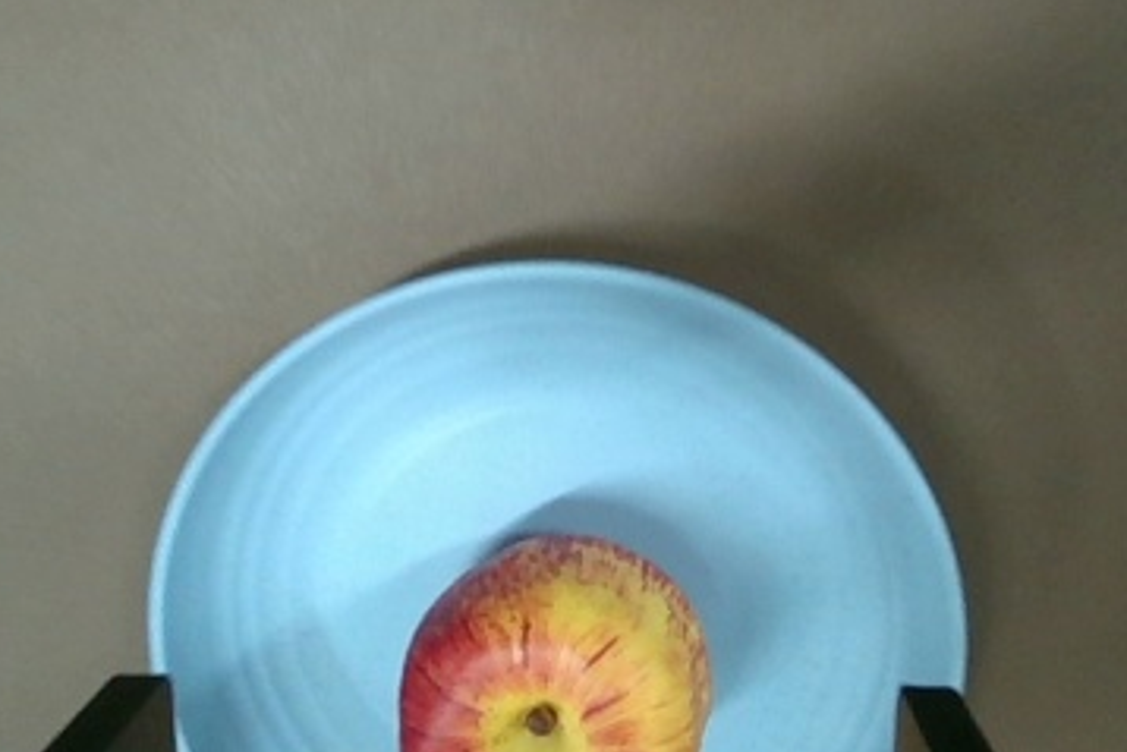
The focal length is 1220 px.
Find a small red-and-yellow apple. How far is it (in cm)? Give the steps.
Pixel: (558, 662)
Endpoints: (401, 706), (709, 706)
Size in the image = 709 - 401 = 308 px
Real size ~ 6.7 cm
Distance = focal length * real size / size in the image = 1220 * 6.7 / 308 = 26.5 cm
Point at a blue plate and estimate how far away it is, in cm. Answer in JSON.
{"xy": [483, 407], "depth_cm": 29.8}
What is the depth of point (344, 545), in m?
0.311
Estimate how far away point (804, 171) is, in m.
0.290
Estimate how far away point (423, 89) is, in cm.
29.0
